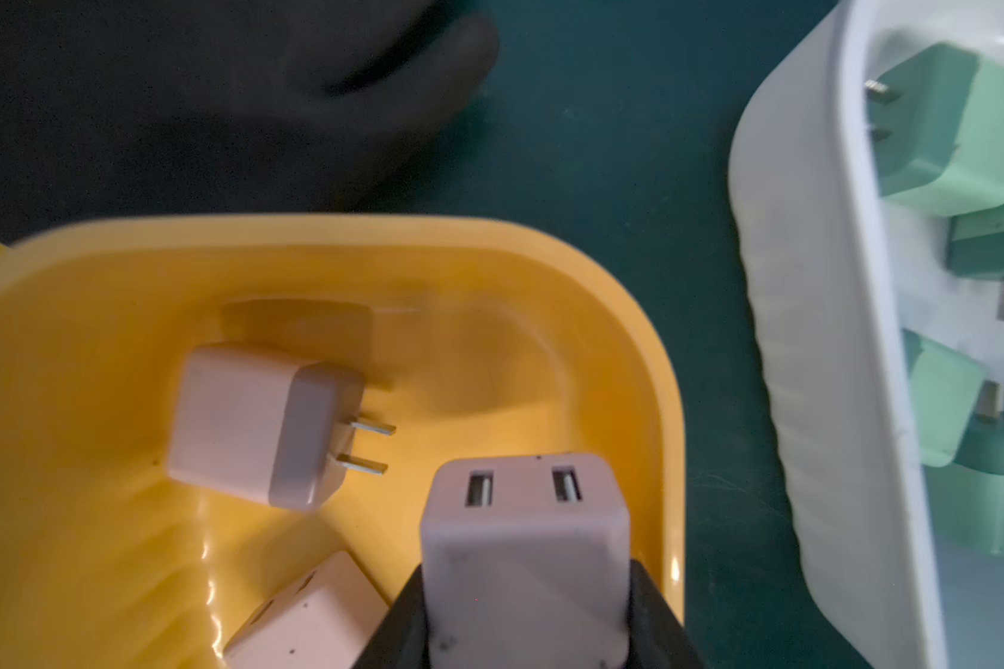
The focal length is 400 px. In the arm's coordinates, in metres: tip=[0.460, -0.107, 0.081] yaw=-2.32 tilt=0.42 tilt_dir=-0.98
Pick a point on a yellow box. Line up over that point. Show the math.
Yellow box: at (333, 230)
Where the gripper would land: (529, 562)
Gap right in the image: about -0.042 m
Gap up in the image: about 0.072 m
Image right, in the arm's axes = (cos(yaw), sin(yaw)) = (cos(-2.32), sin(-2.32)) = (-0.681, -0.732)
Image up, in the arm's axes = (-sin(yaw), cos(yaw)) = (0.732, -0.681)
Move = gap right * image right + gap up * image up = -0.042 * (-0.681, -0.732) + 0.072 * (0.732, -0.681) = (0.081, -0.018) m
Target = tip + move = (0.460, -0.107) + (0.081, -0.018) = (0.541, -0.125) m
Length of the move = sqrt(0.081^2 + (-0.018)^2) = 0.083 m
Lined up to begin with (within 0.02 m)? 0.083 >= 0.02, so no
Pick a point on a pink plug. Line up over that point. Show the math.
Pink plug: at (523, 548)
Where the gripper would land: (529, 562)
Gap right in the image: about -0.003 m
Gap up in the image: about 0.016 m
Image right, in the arm's axes = (cos(yaw), sin(yaw)) = (cos(-2.32), sin(-2.32)) = (-0.681, -0.732)
Image up, in the arm's axes = (-sin(yaw), cos(yaw)) = (0.732, -0.681)
Move = gap right * image right + gap up * image up = -0.003 * (-0.681, -0.732) + 0.016 * (0.732, -0.681) = (0.014, -0.009) m
Target = tip + move = (0.460, -0.107) + (0.014, -0.009) = (0.474, -0.116) m
Length of the move = sqrt(0.014^2 + (-0.009)^2) = 0.017 m
Lined up to begin with (within 0.02 m)? 0.017 < 0.02, so yes
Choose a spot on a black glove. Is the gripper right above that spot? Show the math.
Black glove: at (209, 75)
Where the gripper would land: (529, 562)
Gap right in the image: about -0.083 m
Gap up in the image: about 0.116 m
Image right, in the arm's axes = (cos(yaw), sin(yaw)) = (cos(-2.32), sin(-2.32)) = (-0.681, -0.732)
Image up, in the arm's axes = (-sin(yaw), cos(yaw)) = (0.732, -0.681)
Move = gap right * image right + gap up * image up = -0.083 * (-0.681, -0.732) + 0.116 * (0.732, -0.681) = (0.141, -0.018) m
Target = tip + move = (0.460, -0.107) + (0.141, -0.018) = (0.601, -0.125) m
Length of the move = sqrt(0.141^2 + (-0.018)^2) = 0.142 m
Lined up (within 0.02 m)? 0.142 >= 0.02, so no
